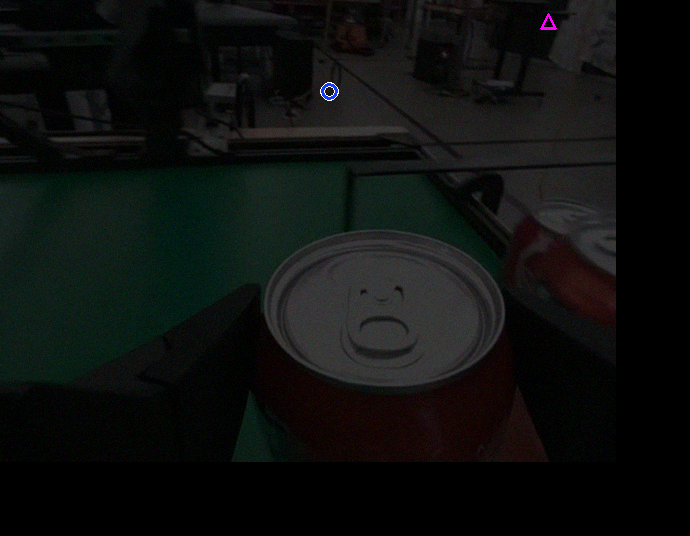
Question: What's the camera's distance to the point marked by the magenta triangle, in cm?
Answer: 380

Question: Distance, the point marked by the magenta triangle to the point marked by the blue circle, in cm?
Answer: 223

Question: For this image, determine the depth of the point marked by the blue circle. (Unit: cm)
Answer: 383

